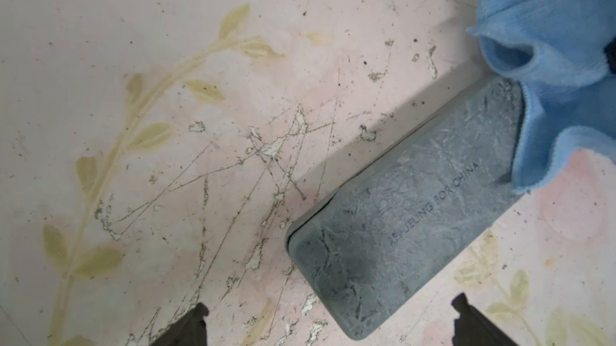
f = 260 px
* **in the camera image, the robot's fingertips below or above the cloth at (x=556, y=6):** below
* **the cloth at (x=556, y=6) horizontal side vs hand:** right
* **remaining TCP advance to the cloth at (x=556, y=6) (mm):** 117
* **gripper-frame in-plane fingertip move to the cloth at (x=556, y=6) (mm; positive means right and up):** 134, 105
